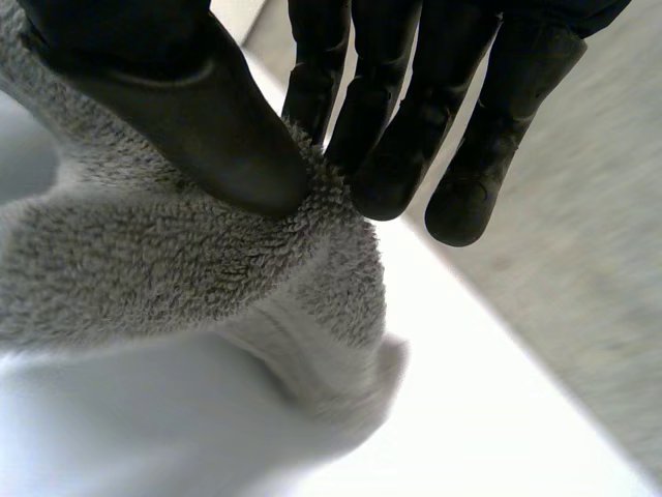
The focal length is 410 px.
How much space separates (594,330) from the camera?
62.6 cm

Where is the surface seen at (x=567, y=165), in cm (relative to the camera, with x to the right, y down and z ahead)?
(37.5, -12.5, 63.2)

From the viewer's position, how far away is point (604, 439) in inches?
23.98

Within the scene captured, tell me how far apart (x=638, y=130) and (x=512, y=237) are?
0.749 ft

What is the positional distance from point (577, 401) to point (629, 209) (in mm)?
308

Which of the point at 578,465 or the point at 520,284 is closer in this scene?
the point at 578,465

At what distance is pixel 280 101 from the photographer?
2.856 ft

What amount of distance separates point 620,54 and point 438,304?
448 millimetres

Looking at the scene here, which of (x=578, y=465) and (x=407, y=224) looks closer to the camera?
(x=578, y=465)

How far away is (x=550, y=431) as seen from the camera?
51.9 cm

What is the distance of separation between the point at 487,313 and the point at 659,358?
0.239 meters

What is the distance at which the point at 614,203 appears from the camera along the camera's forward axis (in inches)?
23.66

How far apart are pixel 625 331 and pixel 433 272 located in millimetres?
291

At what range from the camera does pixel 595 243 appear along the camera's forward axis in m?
0.618

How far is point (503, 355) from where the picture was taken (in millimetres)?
604

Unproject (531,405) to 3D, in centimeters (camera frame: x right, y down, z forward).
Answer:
(27.2, 21.3, 53.9)

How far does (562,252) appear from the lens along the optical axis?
644 mm

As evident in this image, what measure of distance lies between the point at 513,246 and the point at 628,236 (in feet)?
0.520

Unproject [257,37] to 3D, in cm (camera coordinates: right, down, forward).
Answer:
(-16.9, -49.7, 97.2)

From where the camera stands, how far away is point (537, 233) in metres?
0.662
